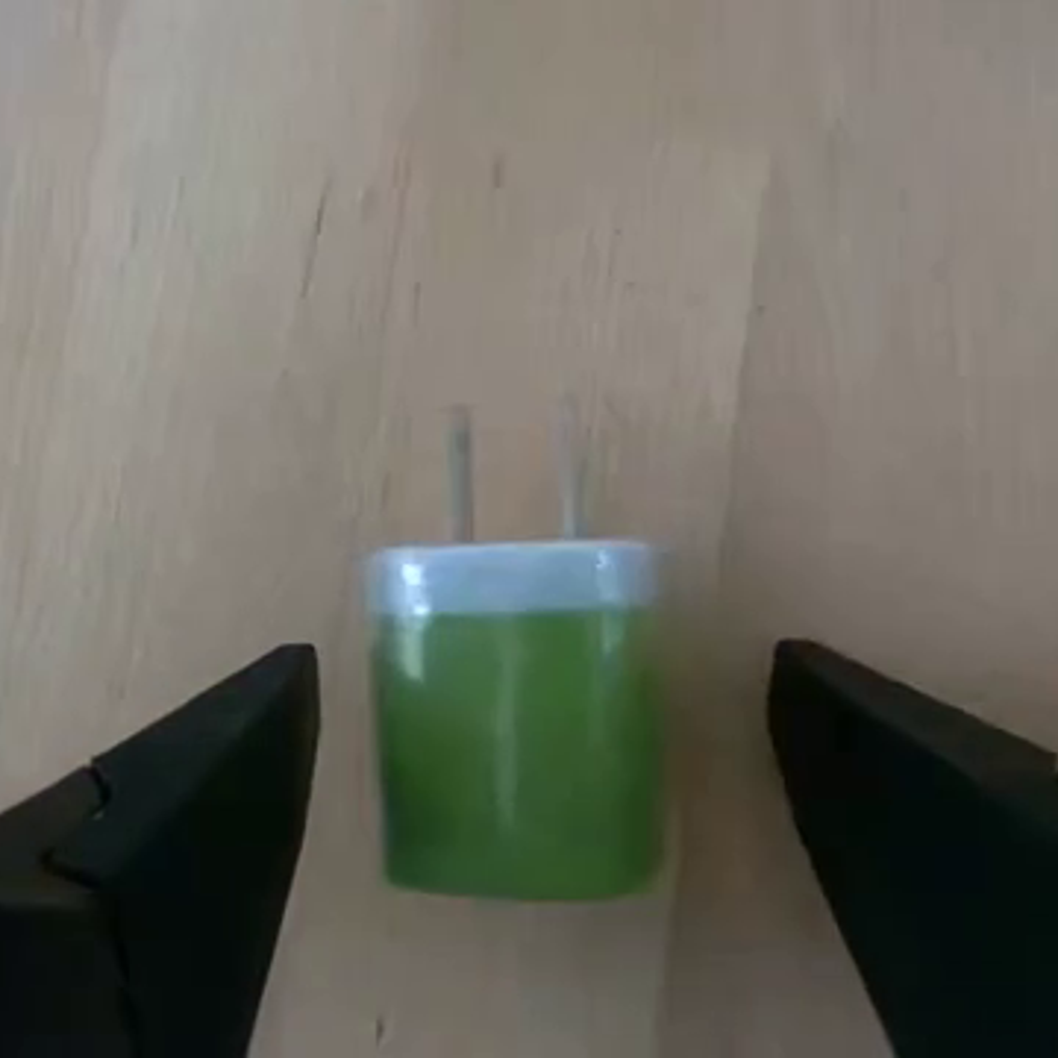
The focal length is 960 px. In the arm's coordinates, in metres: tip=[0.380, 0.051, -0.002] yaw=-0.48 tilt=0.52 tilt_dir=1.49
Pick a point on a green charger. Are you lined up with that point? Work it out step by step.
Green charger: pixel (521, 715)
Where the gripper would land: (558, 685)
Error right in the picture ~ -0.002 m
Error up in the picture ~ -0.002 m
Picture right, in the arm's axes = (cos(yaw), sin(yaw)) = (cos(-0.48), sin(-0.48)) = (0.887, -0.462)
Picture up, in the arm's axes = (-sin(yaw), cos(yaw)) = (0.462, 0.887)
Move = error right * picture right + error up * picture up = -0.002 * (0.887, -0.462) + (-0.002) * (0.462, 0.887) = (-0.003, -0.001) m
Target = tip + move = (0.380, 0.051) + (-0.003, -0.001) = (0.377, 0.050) m
Distance to move = sqrt((-0.003)**2 + (-0.001)**2) = 0.003 m
Lined up (within 0.02 m)? 0.003 < 0.02, so yes
